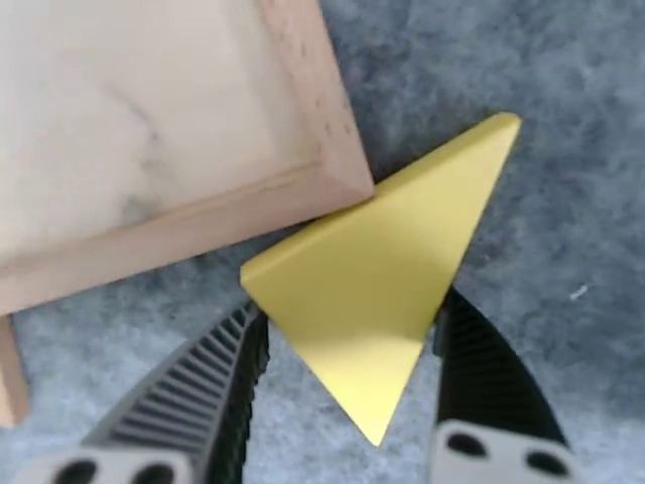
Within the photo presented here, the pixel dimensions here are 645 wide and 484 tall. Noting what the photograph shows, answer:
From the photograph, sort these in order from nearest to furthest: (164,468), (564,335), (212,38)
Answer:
(164,468)
(212,38)
(564,335)

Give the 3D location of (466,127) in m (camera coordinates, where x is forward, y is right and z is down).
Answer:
(0.105, 0.033, -0.027)

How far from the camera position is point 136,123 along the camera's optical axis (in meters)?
0.107

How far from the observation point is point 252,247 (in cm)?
12.1

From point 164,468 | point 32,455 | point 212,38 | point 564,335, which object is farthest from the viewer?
point 32,455

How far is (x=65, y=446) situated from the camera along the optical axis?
160 millimetres

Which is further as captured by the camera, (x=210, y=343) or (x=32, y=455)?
(x=32, y=455)

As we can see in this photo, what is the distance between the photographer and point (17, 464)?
16.7 centimetres

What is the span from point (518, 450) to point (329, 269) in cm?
5.4

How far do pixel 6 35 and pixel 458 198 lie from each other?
10.7 centimetres

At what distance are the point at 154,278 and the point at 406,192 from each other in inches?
2.89

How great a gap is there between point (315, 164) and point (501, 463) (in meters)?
0.070

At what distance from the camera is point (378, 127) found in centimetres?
10.6

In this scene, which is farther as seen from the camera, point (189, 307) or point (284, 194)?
point (189, 307)

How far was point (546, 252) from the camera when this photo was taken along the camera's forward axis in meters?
0.116

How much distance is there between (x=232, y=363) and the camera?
0.323 ft

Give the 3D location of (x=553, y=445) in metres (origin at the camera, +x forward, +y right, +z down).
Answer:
(0.074, 0.038, 0.032)

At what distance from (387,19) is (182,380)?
8.6 cm

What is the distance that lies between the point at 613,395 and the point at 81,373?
0.161 meters

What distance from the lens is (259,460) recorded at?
155mm

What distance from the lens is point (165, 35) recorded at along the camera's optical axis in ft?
0.324

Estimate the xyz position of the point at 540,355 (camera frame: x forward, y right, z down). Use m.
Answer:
(0.128, 0.061, 0.031)
